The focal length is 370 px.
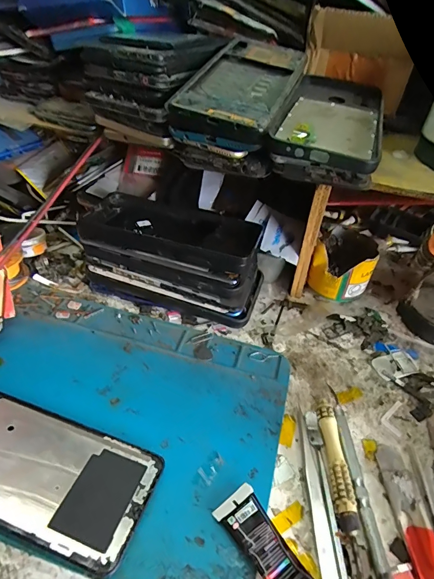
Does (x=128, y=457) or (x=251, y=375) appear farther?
(x=251, y=375)

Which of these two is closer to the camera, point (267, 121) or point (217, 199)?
point (267, 121)

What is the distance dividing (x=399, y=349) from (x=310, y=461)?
0.493 feet

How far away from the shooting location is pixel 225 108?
25.5 cm

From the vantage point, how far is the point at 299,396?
311 millimetres

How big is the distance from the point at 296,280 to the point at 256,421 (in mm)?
163

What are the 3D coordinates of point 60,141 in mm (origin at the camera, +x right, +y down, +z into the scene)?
(-214, -202, 506)

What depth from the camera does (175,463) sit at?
263mm

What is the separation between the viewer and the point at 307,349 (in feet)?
1.153

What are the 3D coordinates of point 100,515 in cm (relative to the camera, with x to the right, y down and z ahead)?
(-7.2, 14.0, 23.0)

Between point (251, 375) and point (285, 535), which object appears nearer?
point (285, 535)

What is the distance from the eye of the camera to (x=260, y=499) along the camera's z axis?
0.246m

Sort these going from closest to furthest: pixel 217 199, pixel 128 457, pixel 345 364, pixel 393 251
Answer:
pixel 128 457 < pixel 345 364 < pixel 217 199 < pixel 393 251

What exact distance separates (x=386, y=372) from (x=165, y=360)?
0.198 meters

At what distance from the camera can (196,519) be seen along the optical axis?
236 mm

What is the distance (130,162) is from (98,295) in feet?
0.590

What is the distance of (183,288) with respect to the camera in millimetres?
341

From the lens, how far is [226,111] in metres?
0.252

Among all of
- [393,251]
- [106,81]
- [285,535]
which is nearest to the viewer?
[285,535]

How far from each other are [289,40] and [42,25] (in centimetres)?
22.7

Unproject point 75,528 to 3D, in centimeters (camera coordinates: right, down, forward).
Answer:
(-8.5, 14.5, 22.4)

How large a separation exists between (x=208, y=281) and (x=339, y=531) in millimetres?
205

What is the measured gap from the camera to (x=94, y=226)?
0.354 metres
